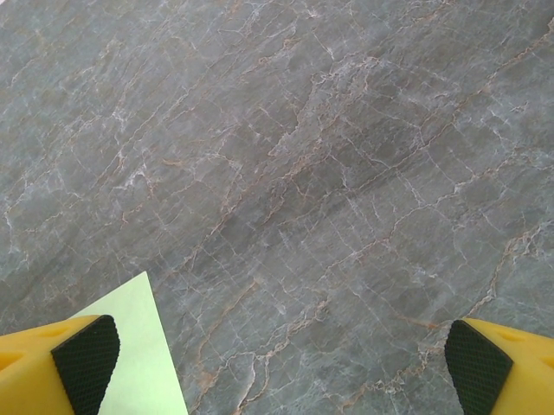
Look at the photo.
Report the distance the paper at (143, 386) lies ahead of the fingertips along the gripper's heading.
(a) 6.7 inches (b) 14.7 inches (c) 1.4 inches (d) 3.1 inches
(d)
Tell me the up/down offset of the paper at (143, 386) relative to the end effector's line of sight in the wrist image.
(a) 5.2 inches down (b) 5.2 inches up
(a)
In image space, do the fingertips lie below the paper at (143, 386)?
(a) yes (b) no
(b)
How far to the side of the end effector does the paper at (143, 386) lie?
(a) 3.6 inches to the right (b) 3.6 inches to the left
(b)
